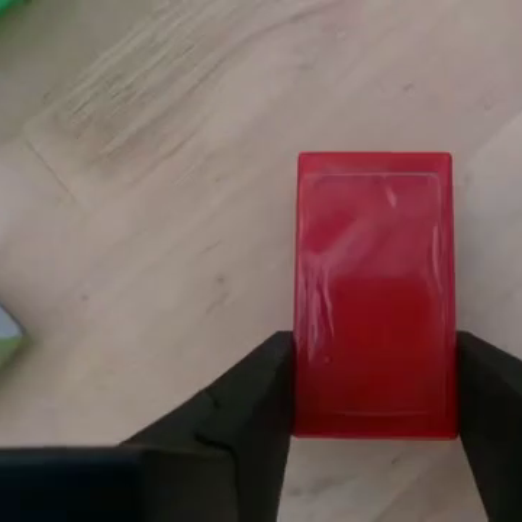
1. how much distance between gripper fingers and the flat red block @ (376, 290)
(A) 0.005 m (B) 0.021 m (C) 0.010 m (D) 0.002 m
(B)
